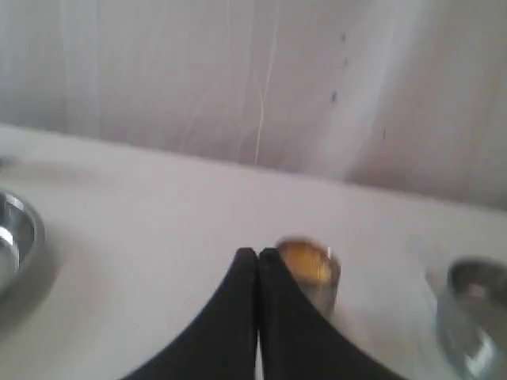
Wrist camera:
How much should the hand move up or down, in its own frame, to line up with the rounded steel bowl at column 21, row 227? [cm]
Shift 13.4cm down.
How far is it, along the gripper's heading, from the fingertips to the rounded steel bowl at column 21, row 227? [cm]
27.9cm in the pointing direction.
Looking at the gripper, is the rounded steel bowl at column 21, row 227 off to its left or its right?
Confirmed: left.
